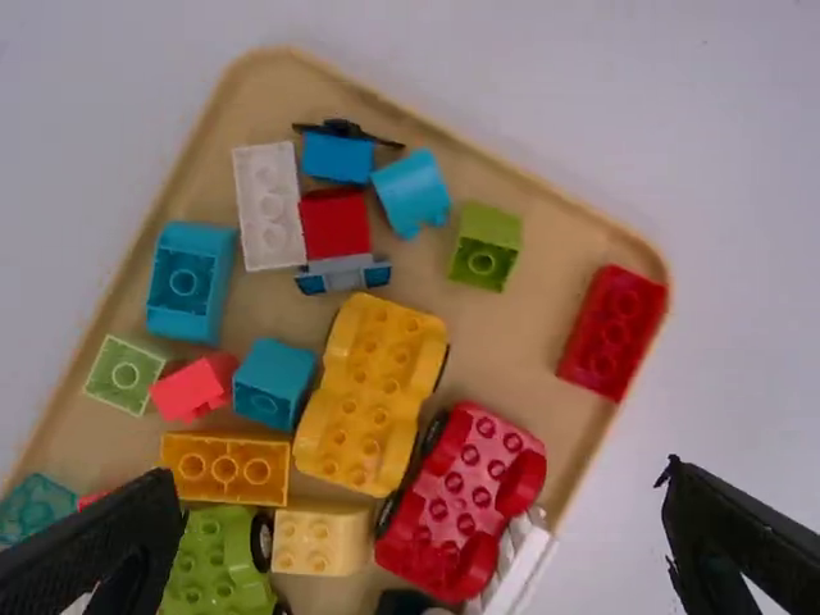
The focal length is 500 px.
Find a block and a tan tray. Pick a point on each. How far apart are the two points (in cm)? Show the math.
Block: at (274, 377), depth ≈ 24.5 cm
Tan tray: at (508, 336), depth ≈ 27.5 cm
Difference in the image plane ≈ 12.1 cm
Depth difference = 27.5 - 24.5 = 3.0 cm
Distance = √(difference in the image plane² + depth difference²) = √(12.1² + 3.0²) = 12.5 cm
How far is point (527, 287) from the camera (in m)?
0.275
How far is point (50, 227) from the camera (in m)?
0.271
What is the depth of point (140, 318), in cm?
26.8
